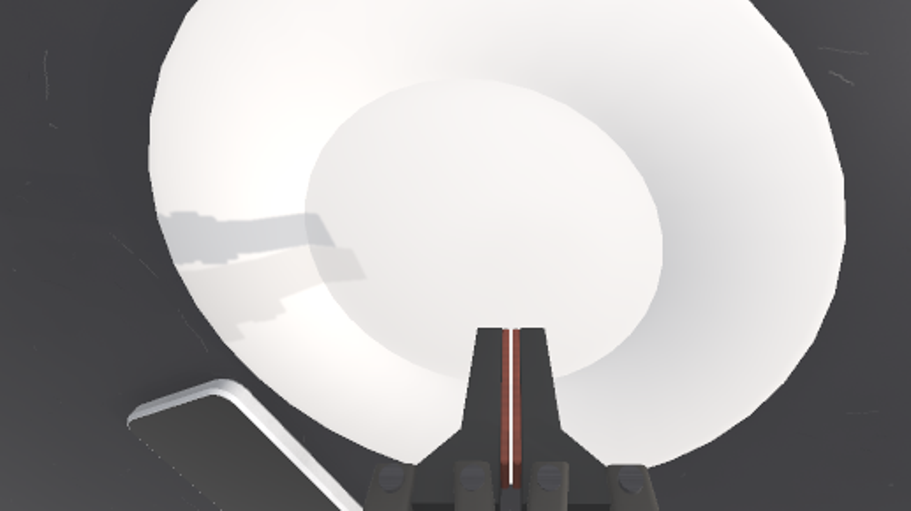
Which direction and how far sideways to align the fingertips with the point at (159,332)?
14.6 cm to the left

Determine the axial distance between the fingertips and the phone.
2.9 cm

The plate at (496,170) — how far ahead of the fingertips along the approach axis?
4.0 cm

